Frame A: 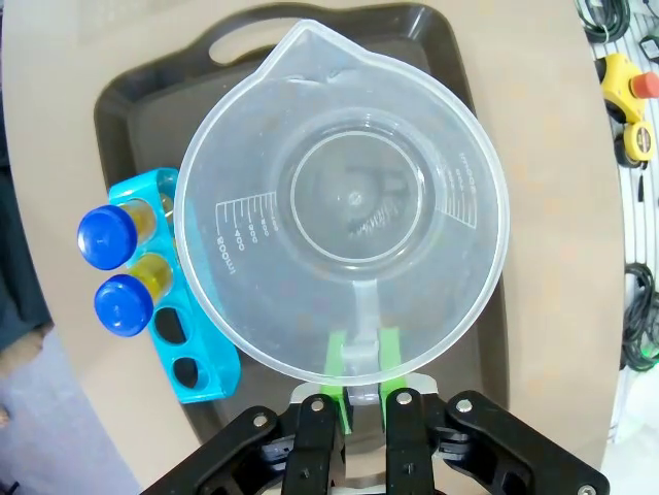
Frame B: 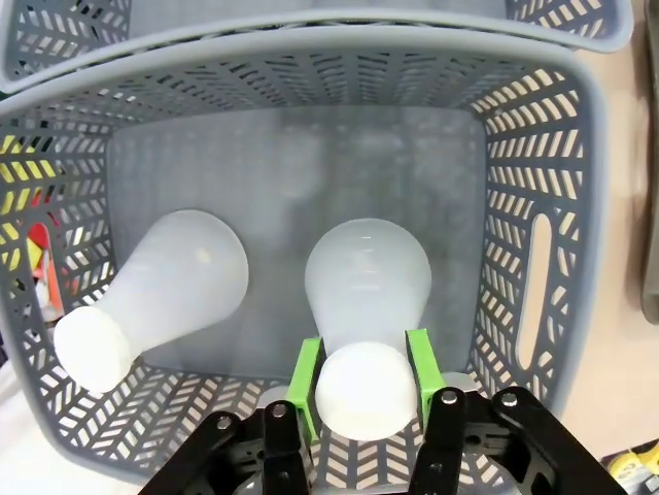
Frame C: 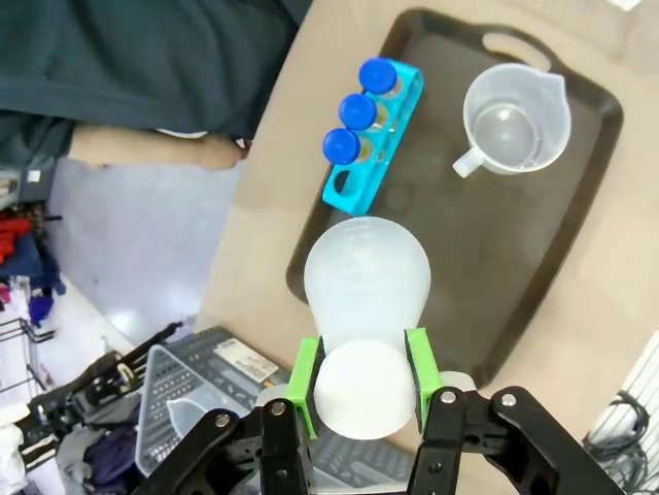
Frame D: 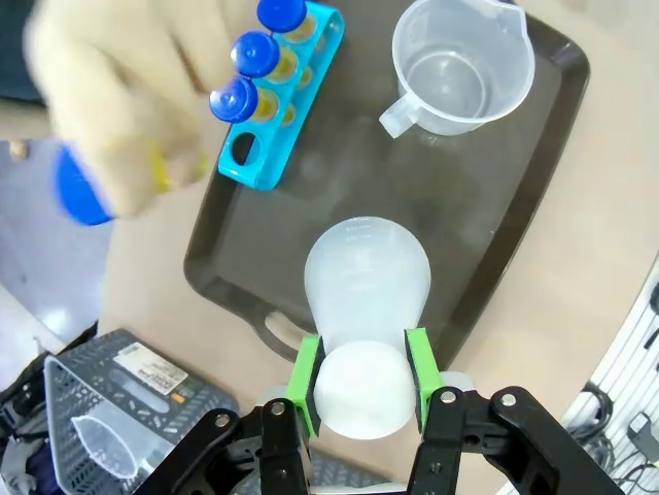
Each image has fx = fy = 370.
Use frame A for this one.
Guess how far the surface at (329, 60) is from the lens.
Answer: About 9.7 cm from the camera.
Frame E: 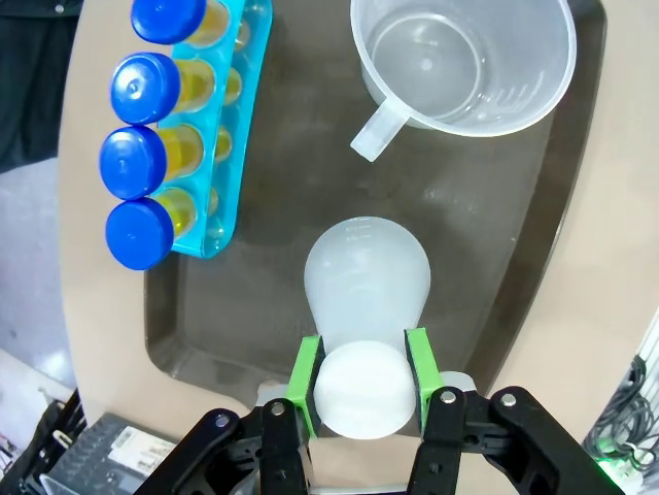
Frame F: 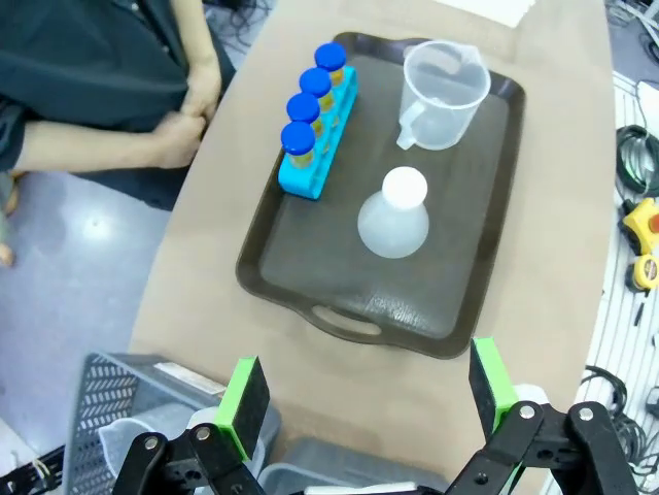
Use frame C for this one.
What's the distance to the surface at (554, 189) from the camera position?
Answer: Maybe 36.5 cm.
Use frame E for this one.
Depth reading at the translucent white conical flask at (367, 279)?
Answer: About 18.2 cm.
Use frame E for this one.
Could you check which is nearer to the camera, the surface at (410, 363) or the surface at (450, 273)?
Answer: The surface at (410, 363) is closer.
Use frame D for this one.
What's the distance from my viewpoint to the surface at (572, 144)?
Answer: Roughly 30.5 cm.
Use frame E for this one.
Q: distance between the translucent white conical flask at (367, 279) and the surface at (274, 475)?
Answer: Close to 11.3 cm.
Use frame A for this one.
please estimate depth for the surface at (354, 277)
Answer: About 19.1 cm from the camera.
